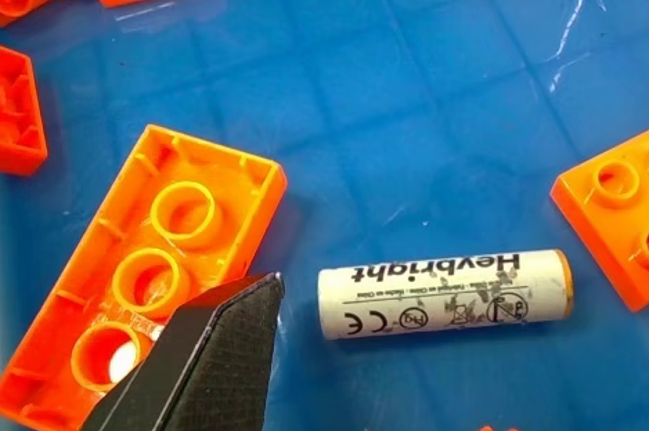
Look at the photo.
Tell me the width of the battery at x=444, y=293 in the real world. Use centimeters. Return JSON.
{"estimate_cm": 1.4}
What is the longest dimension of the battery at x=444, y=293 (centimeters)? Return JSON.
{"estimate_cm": 4.9}
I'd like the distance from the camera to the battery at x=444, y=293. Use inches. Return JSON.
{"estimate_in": 4.1}
